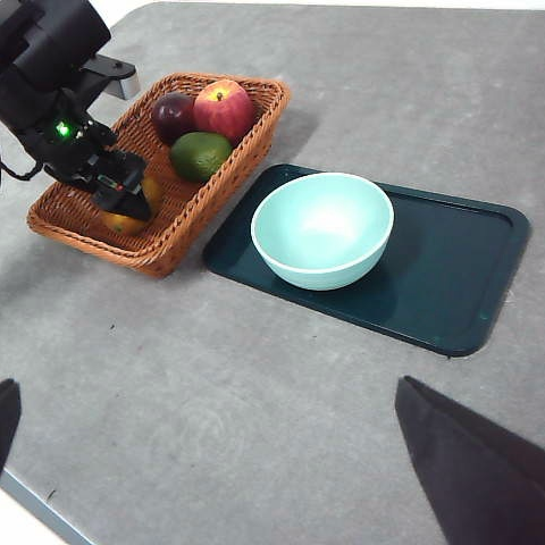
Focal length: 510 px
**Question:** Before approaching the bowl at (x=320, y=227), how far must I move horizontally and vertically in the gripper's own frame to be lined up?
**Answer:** In the gripper frame, pointing the fingers straight at the bowl at (x=320, y=227) calls for a shift of 10.8 cm right and 6.7 cm down.

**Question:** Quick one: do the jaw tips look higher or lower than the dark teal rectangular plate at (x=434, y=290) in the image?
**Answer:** The jaw tips are lower in the image.

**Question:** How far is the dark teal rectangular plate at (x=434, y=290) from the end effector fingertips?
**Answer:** The Euclidean distance from the gripper fingertips to the dark teal rectangular plate at (x=434, y=290) is 36.1 cm.

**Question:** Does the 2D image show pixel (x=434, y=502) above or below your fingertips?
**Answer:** Pixel (x=434, y=502) appears below the fingertips in the 2D image.

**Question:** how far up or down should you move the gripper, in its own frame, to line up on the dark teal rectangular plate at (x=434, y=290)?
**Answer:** For the arm to point straight at the dark teal rectangular plate at (x=434, y=290), its up/down shift in the gripper's own frame is 9.9 cm down.

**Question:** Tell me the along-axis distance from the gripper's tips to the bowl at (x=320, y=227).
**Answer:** Along the gripper's pointing direction, the bowl at (x=320, y=227) lies ahead of the fingertips by 36.9 cm.

